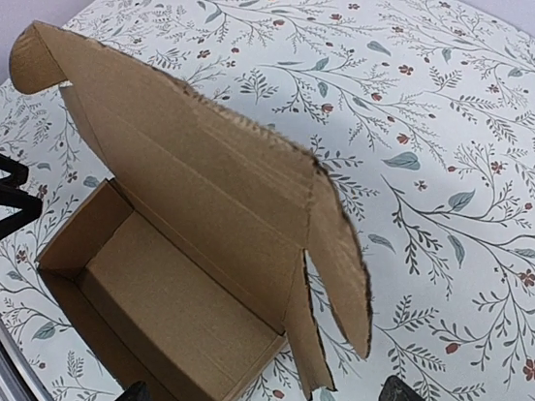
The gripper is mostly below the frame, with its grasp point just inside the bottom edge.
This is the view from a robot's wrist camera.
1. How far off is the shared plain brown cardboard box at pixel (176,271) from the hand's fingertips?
Something like 7 inches.
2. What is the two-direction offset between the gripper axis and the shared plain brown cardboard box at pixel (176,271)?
It's 3 inches to the left and 2 inches down.
